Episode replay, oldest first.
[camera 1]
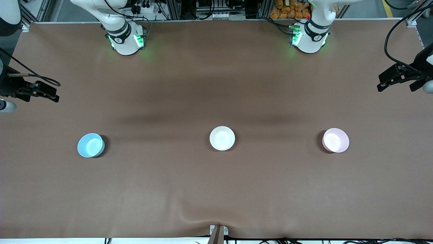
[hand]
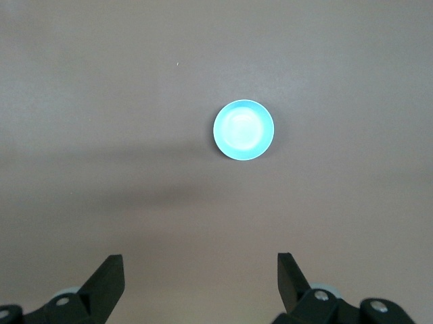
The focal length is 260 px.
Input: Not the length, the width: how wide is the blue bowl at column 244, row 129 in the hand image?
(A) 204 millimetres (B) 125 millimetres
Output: B
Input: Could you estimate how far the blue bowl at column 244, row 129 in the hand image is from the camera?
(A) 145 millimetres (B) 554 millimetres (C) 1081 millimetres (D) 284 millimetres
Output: B
